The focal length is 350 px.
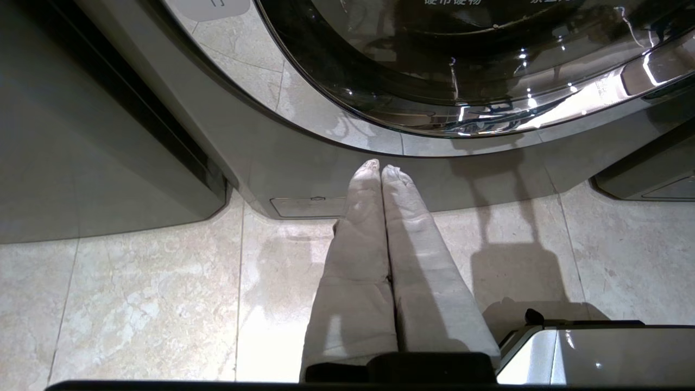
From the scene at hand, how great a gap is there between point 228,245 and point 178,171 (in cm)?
22.6

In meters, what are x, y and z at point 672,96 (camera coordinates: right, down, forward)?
(0.344, -0.108, 0.377)

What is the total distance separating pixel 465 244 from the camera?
709 millimetres

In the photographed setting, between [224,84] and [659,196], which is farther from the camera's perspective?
[659,196]

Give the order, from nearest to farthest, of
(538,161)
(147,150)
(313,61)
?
(313,61) < (147,150) < (538,161)

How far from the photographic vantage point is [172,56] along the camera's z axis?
0.270 meters

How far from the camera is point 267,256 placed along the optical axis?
0.706 metres

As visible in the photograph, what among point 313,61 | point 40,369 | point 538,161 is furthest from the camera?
point 40,369

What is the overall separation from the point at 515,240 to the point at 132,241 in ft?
2.536

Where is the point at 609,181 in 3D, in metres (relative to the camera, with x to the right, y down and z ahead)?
(0.513, -0.034, 0.696)

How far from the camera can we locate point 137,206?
0.582 meters

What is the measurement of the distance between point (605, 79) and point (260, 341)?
0.642 metres

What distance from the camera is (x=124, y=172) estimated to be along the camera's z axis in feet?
1.543

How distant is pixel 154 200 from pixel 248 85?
0.371m

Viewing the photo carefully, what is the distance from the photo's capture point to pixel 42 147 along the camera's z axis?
391 mm

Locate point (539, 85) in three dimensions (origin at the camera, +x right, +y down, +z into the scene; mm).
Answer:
(196, -117, 365)

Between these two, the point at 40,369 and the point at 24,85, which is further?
the point at 40,369

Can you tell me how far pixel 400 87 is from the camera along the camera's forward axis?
35.3cm

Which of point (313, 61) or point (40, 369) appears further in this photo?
point (40, 369)

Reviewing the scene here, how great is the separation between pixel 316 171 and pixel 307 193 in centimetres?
8.6

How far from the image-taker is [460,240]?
2.335ft

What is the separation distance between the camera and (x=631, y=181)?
664 mm

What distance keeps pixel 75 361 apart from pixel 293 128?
64.7 centimetres
